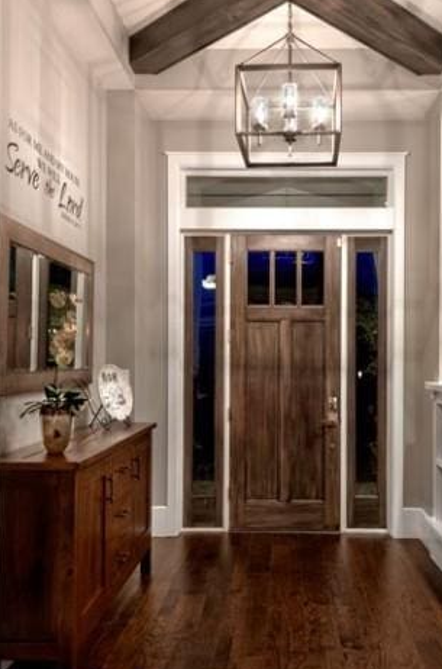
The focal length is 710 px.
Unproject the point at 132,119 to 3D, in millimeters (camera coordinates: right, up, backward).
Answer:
(-599, 1467, -4978)

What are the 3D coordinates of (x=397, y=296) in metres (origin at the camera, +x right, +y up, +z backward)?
(1.30, 0.28, -5.12)

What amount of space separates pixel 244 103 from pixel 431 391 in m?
2.41

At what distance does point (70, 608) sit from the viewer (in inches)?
106

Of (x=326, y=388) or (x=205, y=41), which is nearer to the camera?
(x=205, y=41)

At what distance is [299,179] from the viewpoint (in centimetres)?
533

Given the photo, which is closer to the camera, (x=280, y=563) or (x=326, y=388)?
(x=280, y=563)

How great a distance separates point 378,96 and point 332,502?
2.92 meters

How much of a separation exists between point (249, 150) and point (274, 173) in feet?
5.93

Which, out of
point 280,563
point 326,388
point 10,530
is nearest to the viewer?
point 10,530

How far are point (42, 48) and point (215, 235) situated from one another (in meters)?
1.92

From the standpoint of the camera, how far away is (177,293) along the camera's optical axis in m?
5.30

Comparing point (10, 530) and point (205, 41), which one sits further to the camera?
point (205, 41)

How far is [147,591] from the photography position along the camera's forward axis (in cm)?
393

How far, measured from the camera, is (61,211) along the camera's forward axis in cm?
412

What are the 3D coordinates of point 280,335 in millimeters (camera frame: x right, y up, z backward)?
(450, -13, -5306)

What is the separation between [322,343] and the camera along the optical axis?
5.27 metres

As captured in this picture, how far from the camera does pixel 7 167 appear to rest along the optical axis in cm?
335

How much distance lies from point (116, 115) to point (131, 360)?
168 cm

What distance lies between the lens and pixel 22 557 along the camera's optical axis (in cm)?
272

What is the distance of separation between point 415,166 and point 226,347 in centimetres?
193

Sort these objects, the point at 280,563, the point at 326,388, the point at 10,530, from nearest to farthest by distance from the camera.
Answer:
the point at 10,530
the point at 280,563
the point at 326,388

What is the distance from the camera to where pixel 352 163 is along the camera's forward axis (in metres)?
5.19
